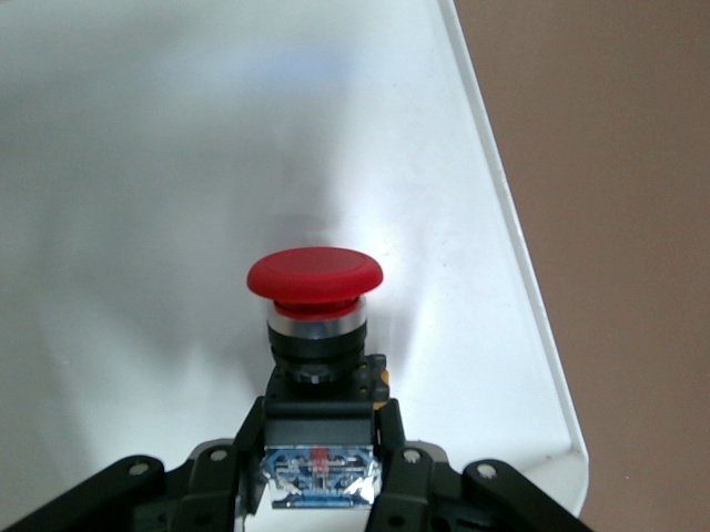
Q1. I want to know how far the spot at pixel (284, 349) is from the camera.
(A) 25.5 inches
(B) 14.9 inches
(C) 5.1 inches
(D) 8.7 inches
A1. (C) 5.1 inches

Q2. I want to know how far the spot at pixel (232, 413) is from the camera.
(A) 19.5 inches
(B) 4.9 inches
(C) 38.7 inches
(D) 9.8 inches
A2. (D) 9.8 inches

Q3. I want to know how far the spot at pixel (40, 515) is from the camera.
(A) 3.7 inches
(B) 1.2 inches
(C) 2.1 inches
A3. (A) 3.7 inches

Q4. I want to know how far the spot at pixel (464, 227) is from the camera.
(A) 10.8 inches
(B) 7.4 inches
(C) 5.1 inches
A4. (A) 10.8 inches

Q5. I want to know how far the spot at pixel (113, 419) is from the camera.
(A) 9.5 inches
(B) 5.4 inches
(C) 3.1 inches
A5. (A) 9.5 inches

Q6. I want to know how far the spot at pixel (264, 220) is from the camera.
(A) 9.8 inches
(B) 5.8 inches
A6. (A) 9.8 inches

